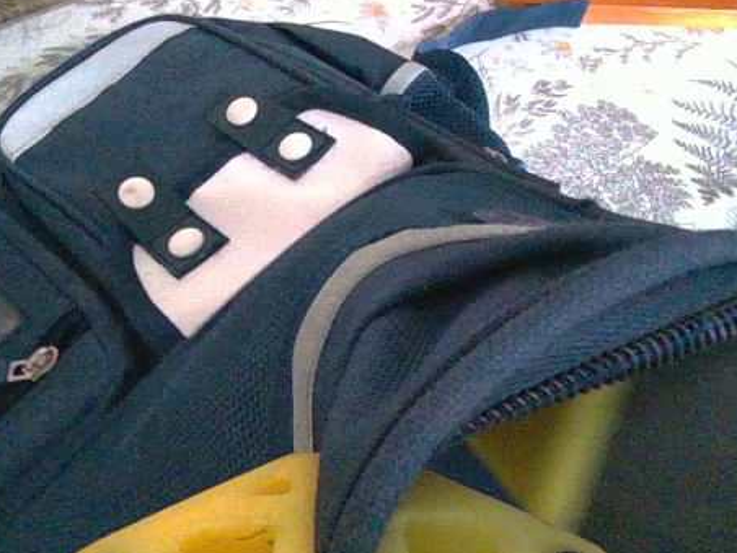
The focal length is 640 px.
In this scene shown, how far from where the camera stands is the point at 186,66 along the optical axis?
295mm

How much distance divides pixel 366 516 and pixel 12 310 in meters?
0.243

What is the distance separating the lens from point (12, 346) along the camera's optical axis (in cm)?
24.6

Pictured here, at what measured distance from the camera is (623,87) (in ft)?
1.527

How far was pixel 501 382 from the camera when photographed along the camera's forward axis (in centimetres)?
7.0

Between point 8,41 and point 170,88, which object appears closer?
point 170,88

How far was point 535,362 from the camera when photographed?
7.2 centimetres

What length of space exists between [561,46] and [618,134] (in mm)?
83

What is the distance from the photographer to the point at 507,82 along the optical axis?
1.471 feet

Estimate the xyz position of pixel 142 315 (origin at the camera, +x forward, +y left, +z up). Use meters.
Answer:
(0.244, 0.089, -0.015)

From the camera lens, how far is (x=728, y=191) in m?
0.439

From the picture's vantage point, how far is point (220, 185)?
258 mm

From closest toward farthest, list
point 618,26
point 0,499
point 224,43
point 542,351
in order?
point 542,351 < point 0,499 < point 224,43 < point 618,26

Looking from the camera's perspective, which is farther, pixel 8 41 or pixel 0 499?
pixel 8 41

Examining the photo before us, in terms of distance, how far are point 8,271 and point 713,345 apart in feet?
0.876

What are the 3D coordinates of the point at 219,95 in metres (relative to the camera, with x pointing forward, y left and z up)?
(0.282, 0.068, 0.082)

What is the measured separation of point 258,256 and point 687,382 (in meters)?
0.186

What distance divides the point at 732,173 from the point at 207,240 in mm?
374

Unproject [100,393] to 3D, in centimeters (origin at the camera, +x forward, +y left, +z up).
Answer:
(23.4, 10.1, -4.4)

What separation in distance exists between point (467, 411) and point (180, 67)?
273mm

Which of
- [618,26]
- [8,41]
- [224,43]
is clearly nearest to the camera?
[224,43]

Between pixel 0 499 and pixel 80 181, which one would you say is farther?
pixel 80 181

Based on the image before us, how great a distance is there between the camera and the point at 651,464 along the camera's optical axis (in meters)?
0.086
